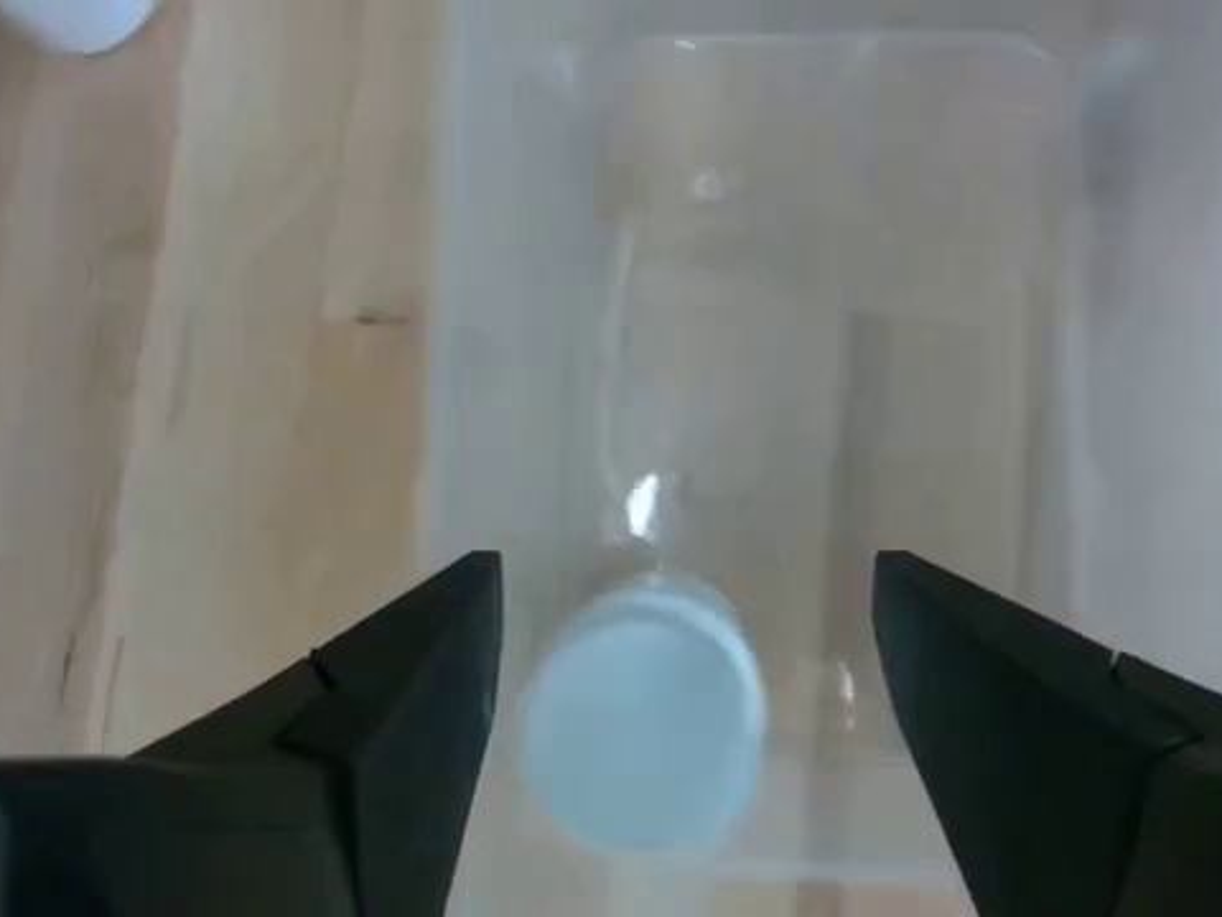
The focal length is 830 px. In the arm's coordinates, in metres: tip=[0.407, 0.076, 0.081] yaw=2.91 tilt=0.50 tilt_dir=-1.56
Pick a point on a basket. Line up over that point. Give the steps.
Basket: at (762, 383)
Going straight down, the gripper lands at: (721, 581)
Gap right in the picture ~ 0.011 m
Gap up in the picture ~ 0.047 m
Picture right, in the arm's axes = (cos(yaw), sin(yaw)) = (cos(2.91), sin(2.91)) = (-0.973, 0.230)
Picture up, in the arm's axes = (-sin(yaw), cos(yaw)) = (-0.230, -0.973)
Move = gap right * picture right + gap up * picture up = 0.011 * (-0.973, 0.230) + 0.047 * (-0.230, -0.973) = (-0.022, -0.043) m
Goal = tip + move = (0.407, 0.076) + (-0.022, -0.043) = (0.385, 0.033) m
Length of the move = sqrt((-0.022)**2 + (-0.043)**2) = 0.048 m
Lined up before the move (within 0.02 m)? 0.048 >= 0.02, so no
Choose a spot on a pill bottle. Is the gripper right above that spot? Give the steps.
Pill bottle: at (640, 739)
Going straight down, the gripper lands at: (721, 581)
Gap right in the picture ~ -0.010 m
Gap up in the picture ~ -0.021 m
Picture right, in the arm's axes = (cos(yaw), sin(yaw)) = (cos(2.91), sin(2.91)) = (-0.973, 0.230)
Picture up, in the arm's axes = (-sin(yaw), cos(yaw)) = (-0.230, -0.973)
Move = gap right * picture right + gap up * picture up = -0.010 * (-0.973, 0.230) + (-0.021) * (-0.230, -0.973) = (0.015, 0.018) m
Goal = tip + move = (0.407, 0.076) + (0.015, 0.018) = (0.422, 0.094) m
Length of the move = sqrt(0.015**2 + 0.018**2) = 0.023 m
Lined up (within 0.02 m)? 0.023 >= 0.02, so no
